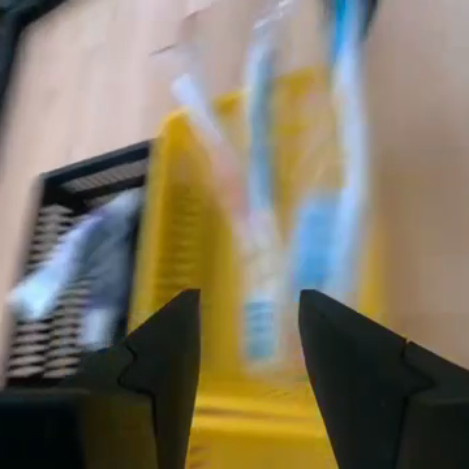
how far to the yellow basket located at (186, 196) from the fingertips
1: 22 inches
2: 6 inches
3: 11 inches
4: 3 inches
Answer:
2
